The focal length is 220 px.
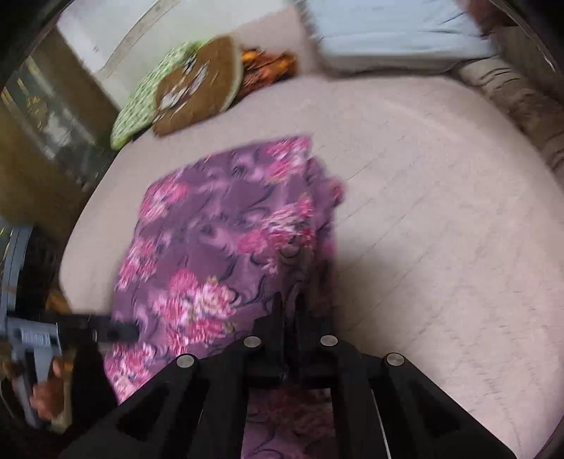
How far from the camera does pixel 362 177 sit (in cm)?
17.6

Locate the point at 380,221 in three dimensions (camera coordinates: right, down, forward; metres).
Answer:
(0.070, -0.015, 0.148)

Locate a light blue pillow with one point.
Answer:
(394, 35)

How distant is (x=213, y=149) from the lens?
0.31 meters

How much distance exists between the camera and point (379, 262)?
5.21 inches

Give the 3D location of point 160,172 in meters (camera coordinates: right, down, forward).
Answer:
(-0.233, -0.130, 0.346)

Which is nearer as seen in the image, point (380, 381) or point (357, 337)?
point (380, 381)

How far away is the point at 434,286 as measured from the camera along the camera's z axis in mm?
109

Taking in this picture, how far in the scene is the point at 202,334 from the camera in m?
0.12

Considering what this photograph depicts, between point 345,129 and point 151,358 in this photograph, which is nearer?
point 151,358

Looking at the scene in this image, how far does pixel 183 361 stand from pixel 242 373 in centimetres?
2.3

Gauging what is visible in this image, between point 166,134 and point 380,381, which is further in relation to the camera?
point 166,134

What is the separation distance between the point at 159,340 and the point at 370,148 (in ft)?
0.82

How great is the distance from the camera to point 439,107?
0.18 m

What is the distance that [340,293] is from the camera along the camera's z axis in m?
0.13

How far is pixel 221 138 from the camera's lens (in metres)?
0.32

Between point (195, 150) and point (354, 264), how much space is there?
1.093 feet

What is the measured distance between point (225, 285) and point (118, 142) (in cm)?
100.1
